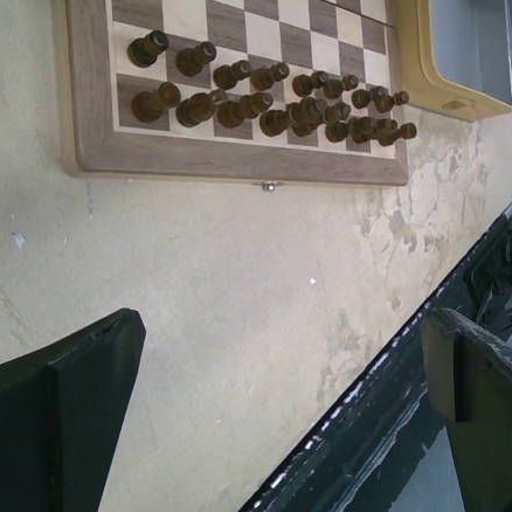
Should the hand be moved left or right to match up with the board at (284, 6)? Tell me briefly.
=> The board? left.
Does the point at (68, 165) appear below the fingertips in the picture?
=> No.
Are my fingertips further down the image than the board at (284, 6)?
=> Yes.
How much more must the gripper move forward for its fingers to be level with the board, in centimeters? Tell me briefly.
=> Close to 29.1 centimeters.
